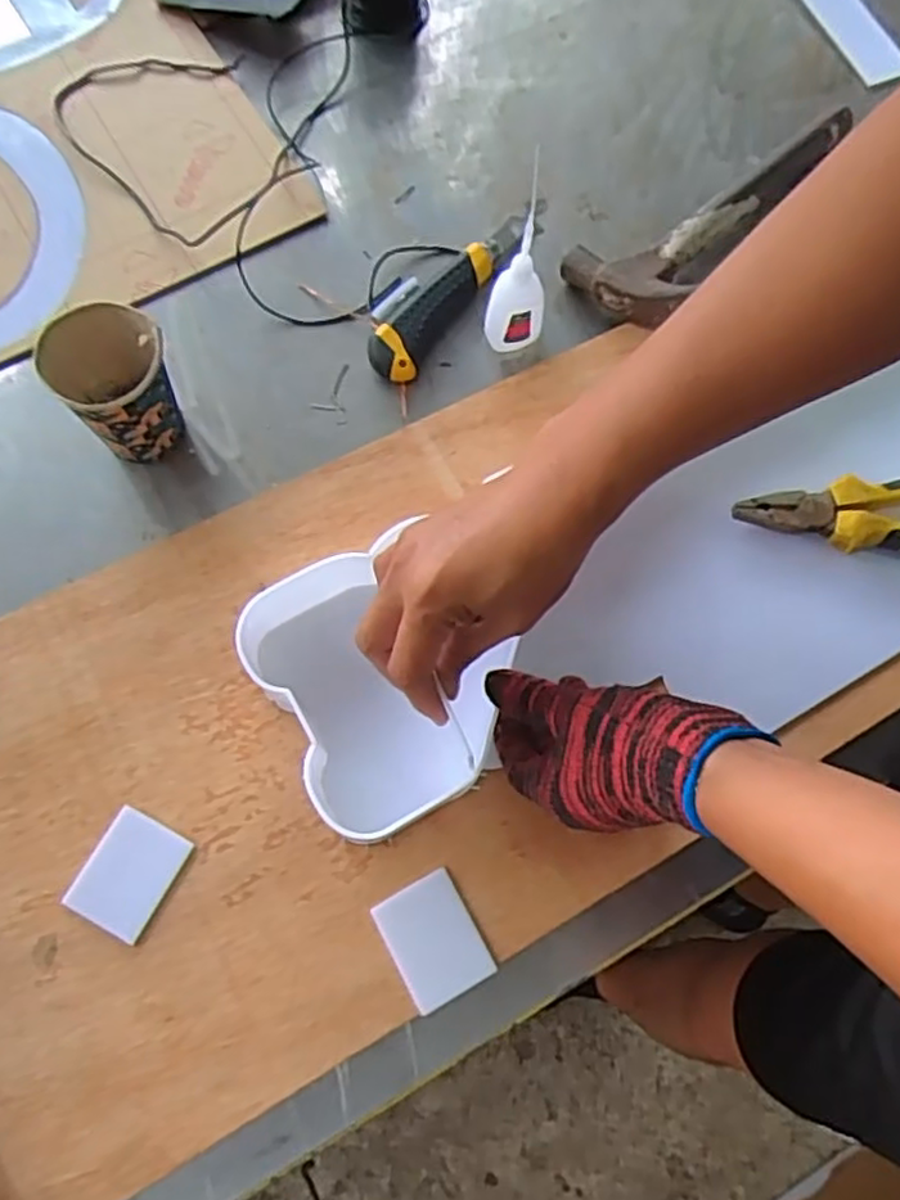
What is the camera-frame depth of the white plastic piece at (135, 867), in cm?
47.9
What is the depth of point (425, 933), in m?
0.47
